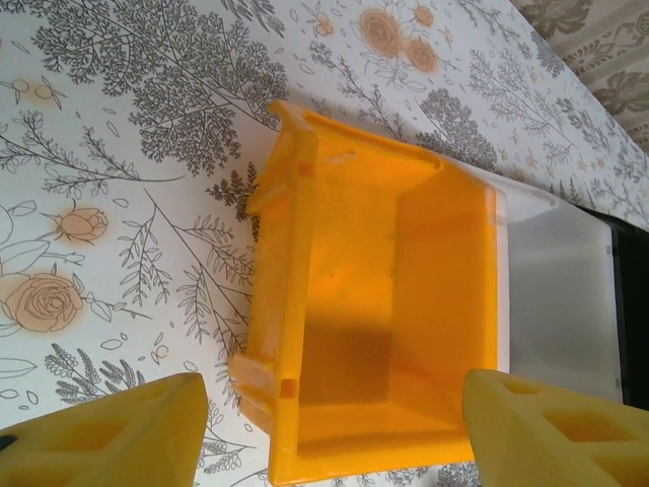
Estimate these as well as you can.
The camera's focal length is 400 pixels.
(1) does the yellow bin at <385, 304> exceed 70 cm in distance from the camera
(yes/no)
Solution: No.
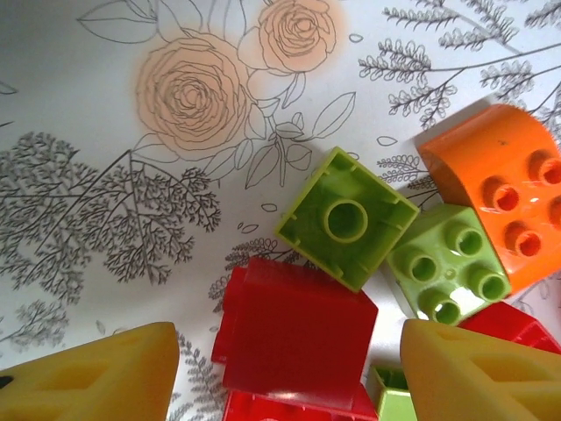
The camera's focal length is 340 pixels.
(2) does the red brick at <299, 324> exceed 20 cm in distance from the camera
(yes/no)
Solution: No.
